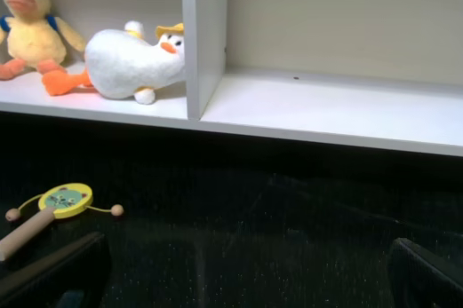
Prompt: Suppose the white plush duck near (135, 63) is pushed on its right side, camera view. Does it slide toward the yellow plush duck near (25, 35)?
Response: yes

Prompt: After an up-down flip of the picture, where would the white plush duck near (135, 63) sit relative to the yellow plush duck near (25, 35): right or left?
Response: right

